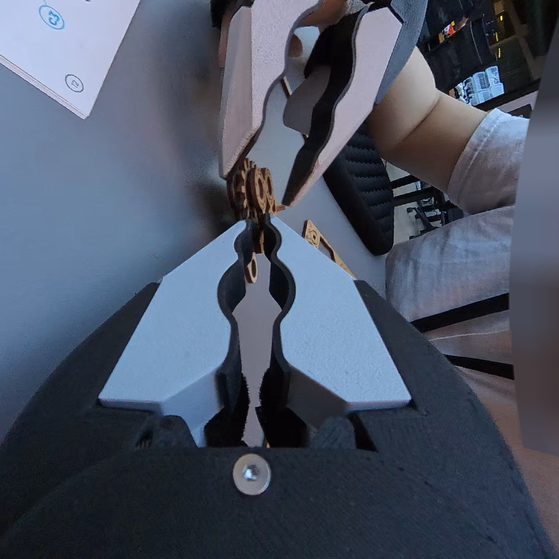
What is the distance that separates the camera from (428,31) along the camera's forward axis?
278.5cm

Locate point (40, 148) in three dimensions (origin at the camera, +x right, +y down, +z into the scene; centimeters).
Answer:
(-8.0, -4.4, 10.0)

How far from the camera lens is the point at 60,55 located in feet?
0.349

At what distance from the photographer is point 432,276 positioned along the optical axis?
383mm

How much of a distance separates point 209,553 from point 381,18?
194 millimetres

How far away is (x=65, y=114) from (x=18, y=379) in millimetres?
90

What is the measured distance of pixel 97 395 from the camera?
2.60 inches

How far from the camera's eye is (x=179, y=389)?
0.068m

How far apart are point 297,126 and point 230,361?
0.154 metres

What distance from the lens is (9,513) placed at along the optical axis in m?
0.051

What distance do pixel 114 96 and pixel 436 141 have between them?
0.374 m

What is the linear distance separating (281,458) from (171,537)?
0.018 m

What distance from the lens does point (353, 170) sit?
0.300 m

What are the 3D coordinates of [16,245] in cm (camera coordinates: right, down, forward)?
(-8.0, -1.1, 9.3)

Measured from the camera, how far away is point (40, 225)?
9.9 cm

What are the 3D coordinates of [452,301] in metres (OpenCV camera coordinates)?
(0.184, 0.021, 0.362)

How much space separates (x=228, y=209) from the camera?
17.6 centimetres
